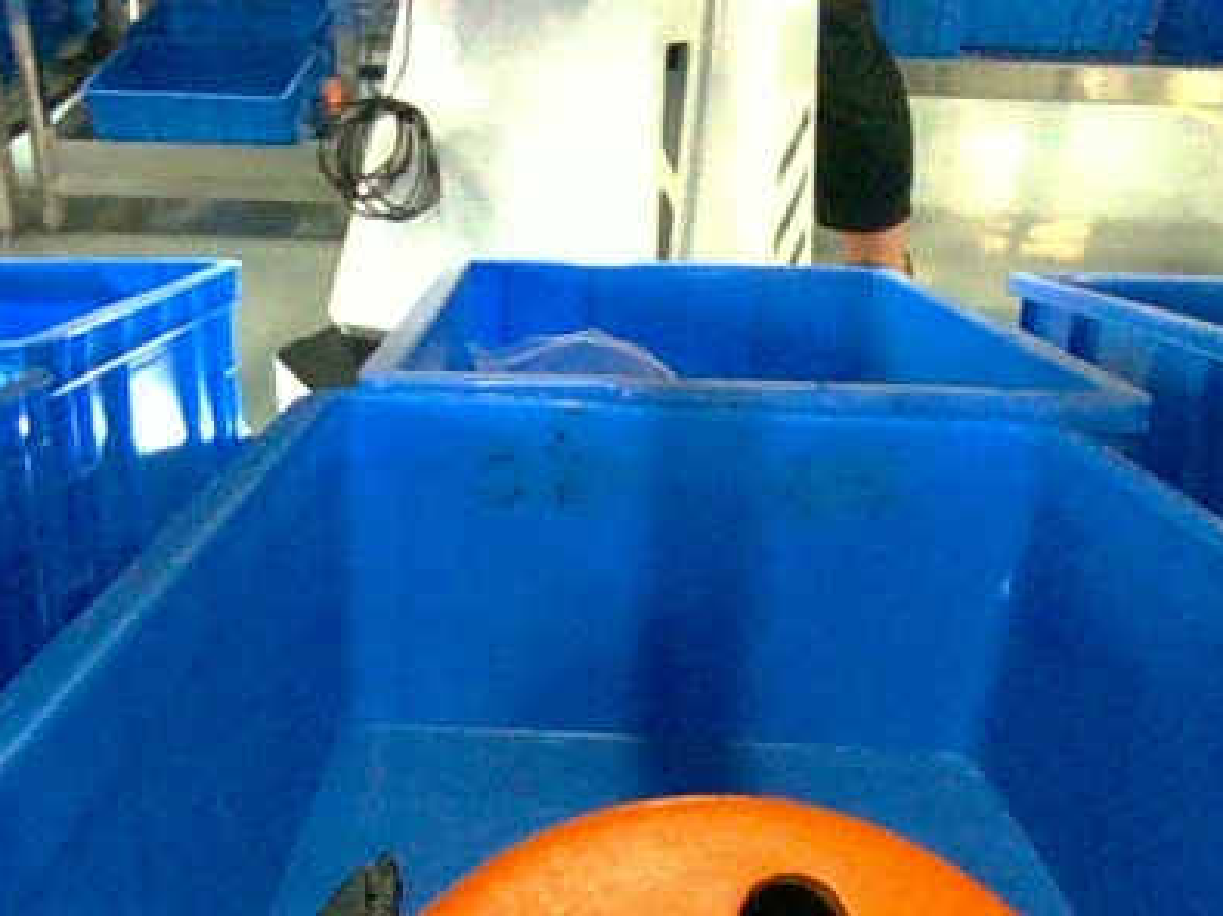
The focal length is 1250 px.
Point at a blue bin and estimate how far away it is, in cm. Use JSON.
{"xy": [831, 338], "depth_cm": 98.9}
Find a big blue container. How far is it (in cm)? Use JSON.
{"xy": [459, 623], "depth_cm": 55.8}
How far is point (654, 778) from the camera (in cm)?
54.5
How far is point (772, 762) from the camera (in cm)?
55.9
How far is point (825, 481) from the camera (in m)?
0.531
